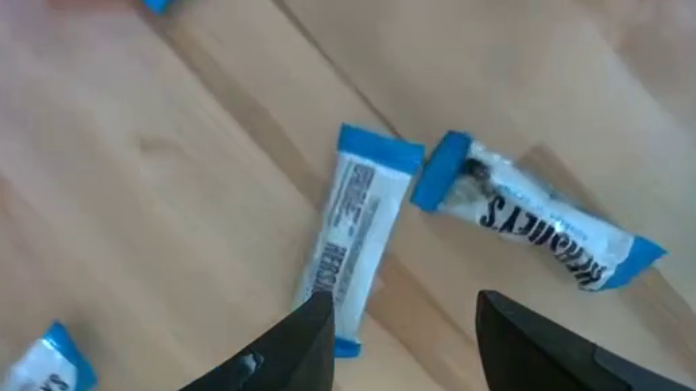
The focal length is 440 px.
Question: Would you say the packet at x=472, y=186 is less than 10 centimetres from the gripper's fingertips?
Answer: Yes

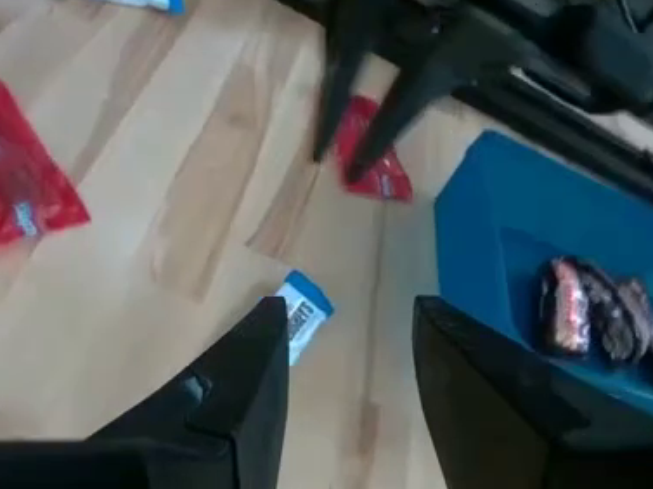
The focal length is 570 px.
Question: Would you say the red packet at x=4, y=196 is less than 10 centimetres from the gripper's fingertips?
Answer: No

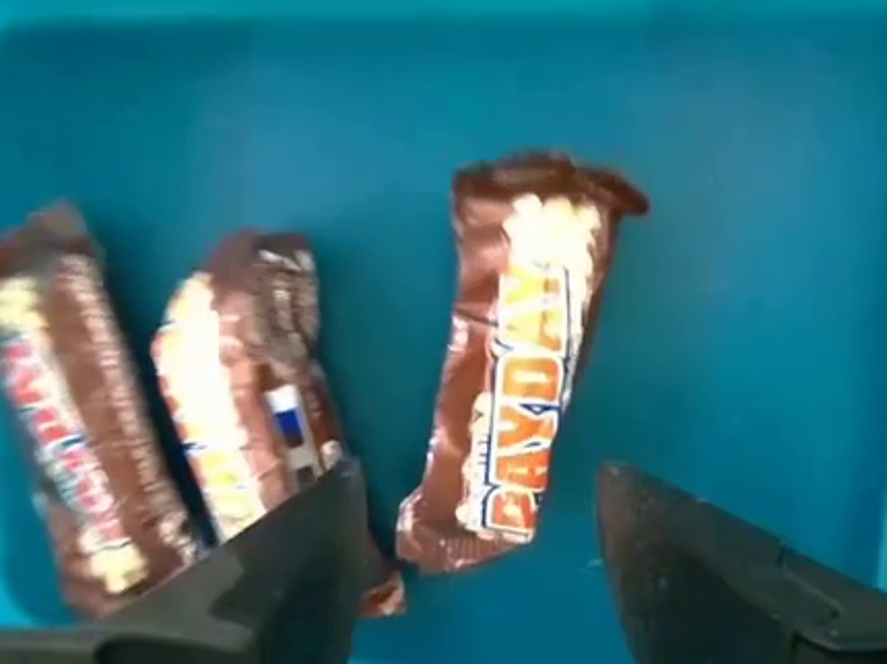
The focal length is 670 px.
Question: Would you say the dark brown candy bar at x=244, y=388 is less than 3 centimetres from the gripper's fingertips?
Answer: No

